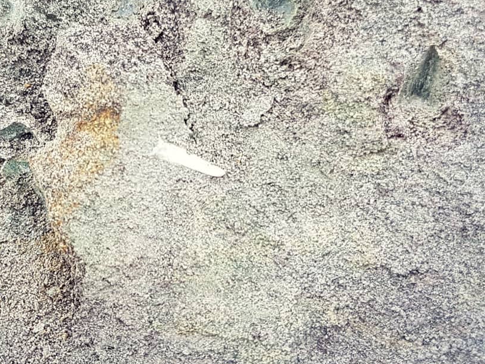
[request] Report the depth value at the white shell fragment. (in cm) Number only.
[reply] 32.1
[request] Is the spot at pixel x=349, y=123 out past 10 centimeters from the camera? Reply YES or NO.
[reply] YES
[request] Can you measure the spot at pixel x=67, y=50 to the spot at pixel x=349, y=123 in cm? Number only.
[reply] 9.6
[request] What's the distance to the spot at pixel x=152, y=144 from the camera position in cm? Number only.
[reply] 31.8
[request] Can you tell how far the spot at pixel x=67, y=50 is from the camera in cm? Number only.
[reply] 32.1
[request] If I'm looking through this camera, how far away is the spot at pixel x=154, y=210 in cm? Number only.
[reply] 32.3
